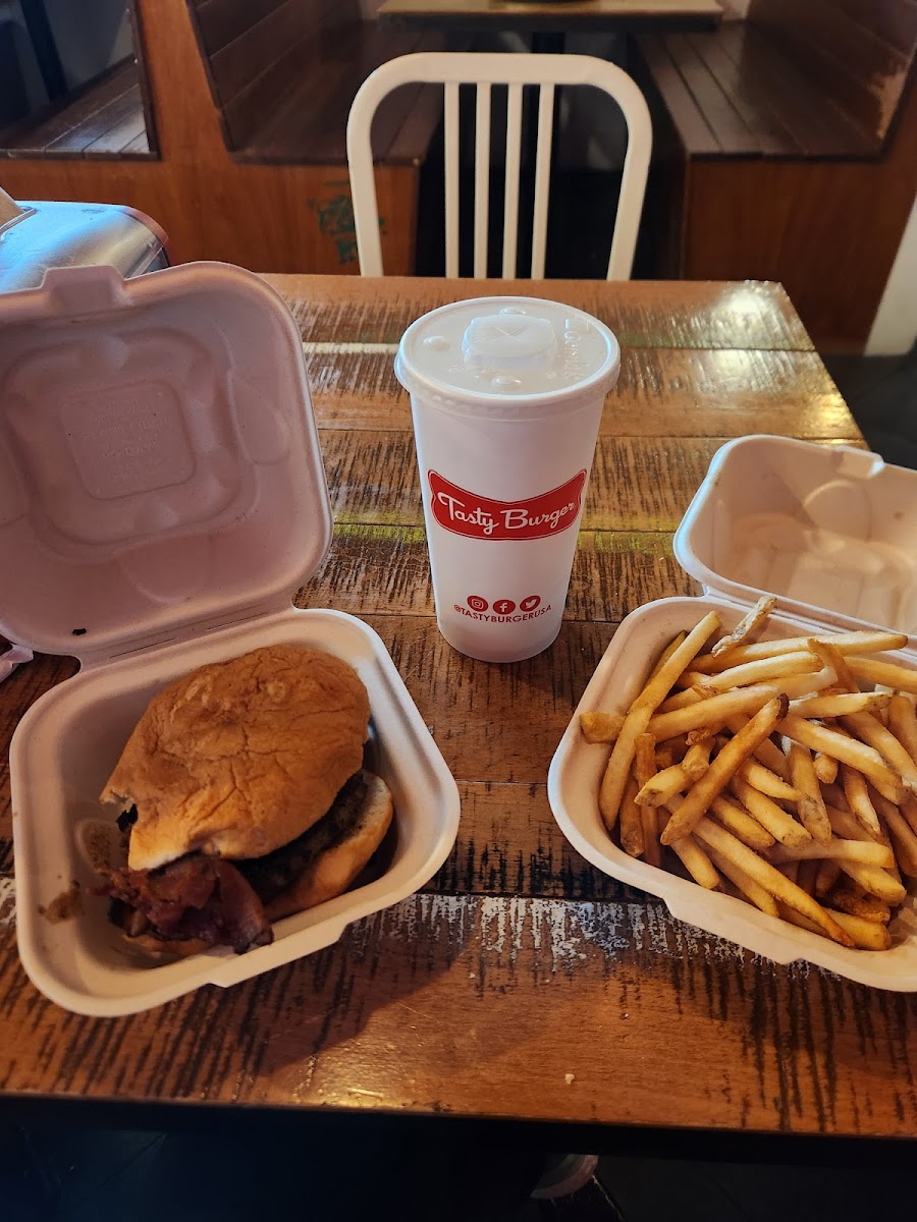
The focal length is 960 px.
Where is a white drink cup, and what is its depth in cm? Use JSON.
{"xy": [505, 460], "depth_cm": 39.7}
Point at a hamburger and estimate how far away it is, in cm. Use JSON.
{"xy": [243, 799], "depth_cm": 35.8}
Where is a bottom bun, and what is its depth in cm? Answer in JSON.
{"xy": [338, 856], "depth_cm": 36.9}
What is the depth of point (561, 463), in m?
0.405
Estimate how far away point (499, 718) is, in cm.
46.5
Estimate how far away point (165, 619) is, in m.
0.435
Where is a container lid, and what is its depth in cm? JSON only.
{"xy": [507, 358], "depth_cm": 39.1}
